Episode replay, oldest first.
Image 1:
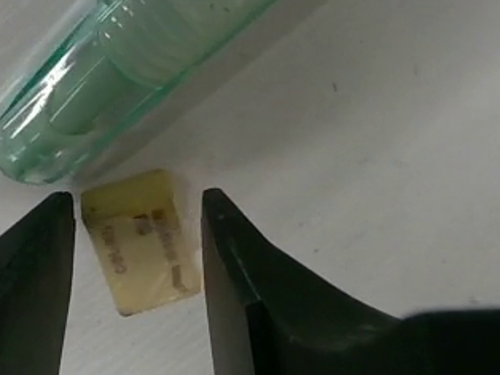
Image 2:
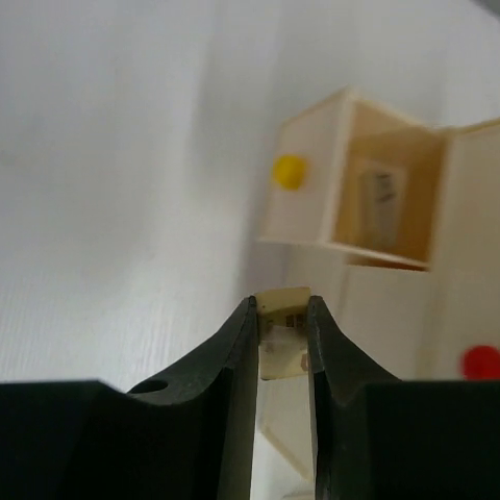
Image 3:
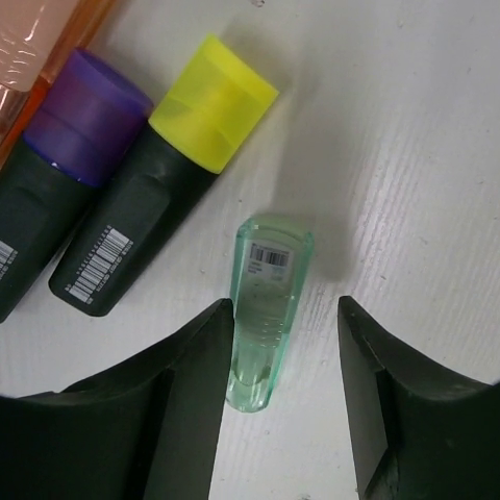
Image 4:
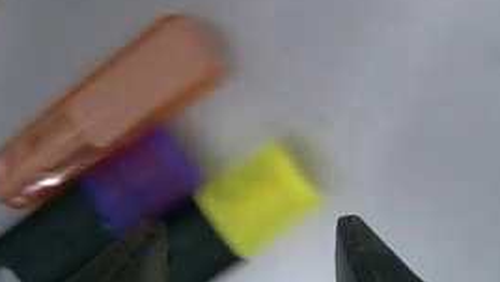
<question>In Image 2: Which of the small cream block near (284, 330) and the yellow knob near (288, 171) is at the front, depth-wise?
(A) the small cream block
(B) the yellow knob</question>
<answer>A</answer>
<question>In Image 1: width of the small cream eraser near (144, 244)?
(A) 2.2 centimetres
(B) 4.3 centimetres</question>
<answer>A</answer>
